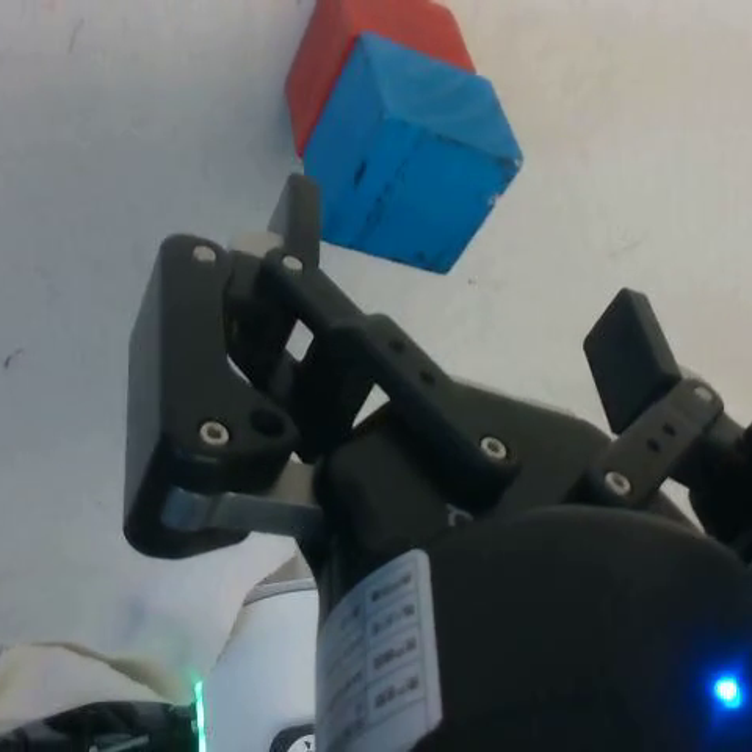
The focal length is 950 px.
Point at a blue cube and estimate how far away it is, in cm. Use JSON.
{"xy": [411, 148], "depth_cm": 28.2}
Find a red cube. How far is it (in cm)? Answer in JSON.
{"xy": [328, 50], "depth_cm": 32.4}
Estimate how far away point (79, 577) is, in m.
0.60
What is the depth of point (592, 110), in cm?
39.7
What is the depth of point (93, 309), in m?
0.44
